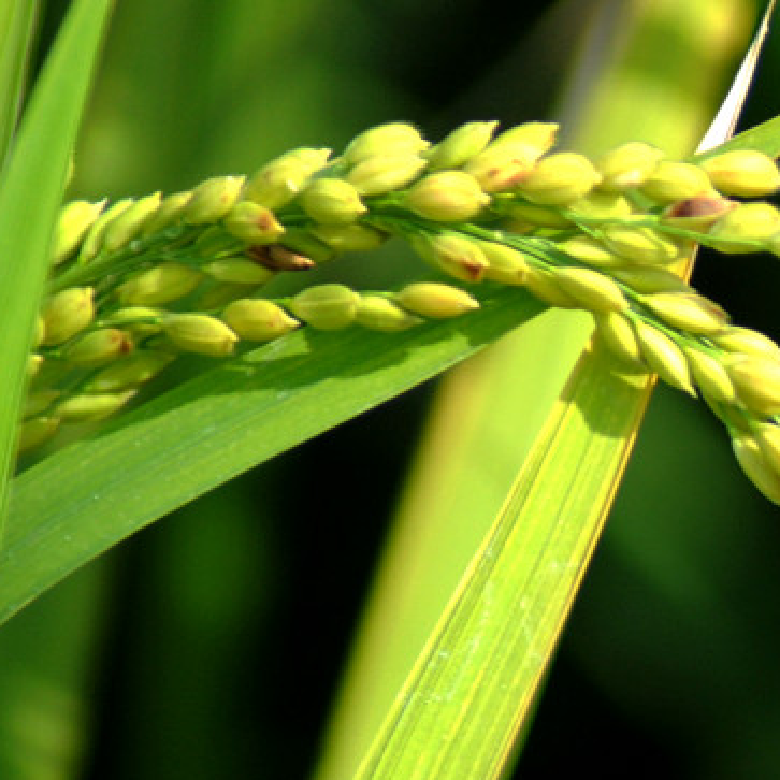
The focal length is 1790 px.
Input: What is the distance between the grass blade located at (x=196, y=428) and the green leaf located at (x=495, y=634), measured point to point?
Output: Roughly 0.032 meters in a straight line.
